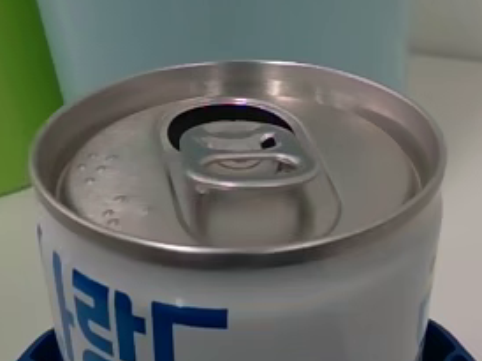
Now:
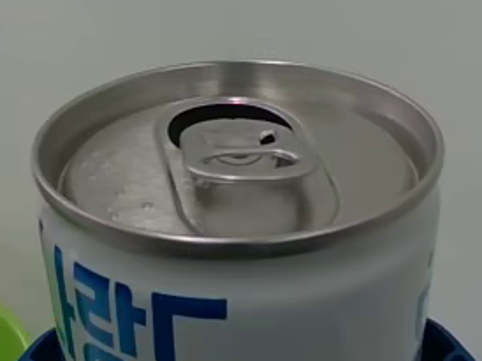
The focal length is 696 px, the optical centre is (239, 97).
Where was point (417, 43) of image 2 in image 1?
out of view
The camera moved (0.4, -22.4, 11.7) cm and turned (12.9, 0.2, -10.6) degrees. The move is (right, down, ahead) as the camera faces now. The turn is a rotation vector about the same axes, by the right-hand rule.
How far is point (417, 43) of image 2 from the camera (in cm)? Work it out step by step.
Match in image 1: out of view, so can't triangulate
Estimated depth ≈ 28.4 cm
